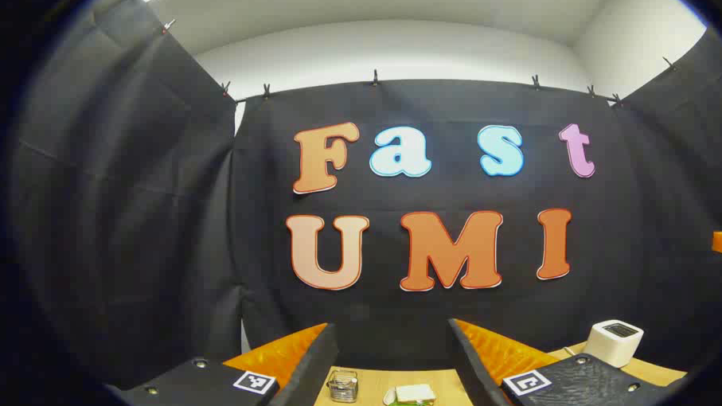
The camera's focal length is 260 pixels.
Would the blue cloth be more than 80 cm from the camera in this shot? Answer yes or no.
Not in frame.
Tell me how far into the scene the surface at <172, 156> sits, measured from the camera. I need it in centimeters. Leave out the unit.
75.4
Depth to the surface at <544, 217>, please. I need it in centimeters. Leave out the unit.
69.7
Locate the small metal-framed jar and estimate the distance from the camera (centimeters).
<341, 385>, 53.6 cm
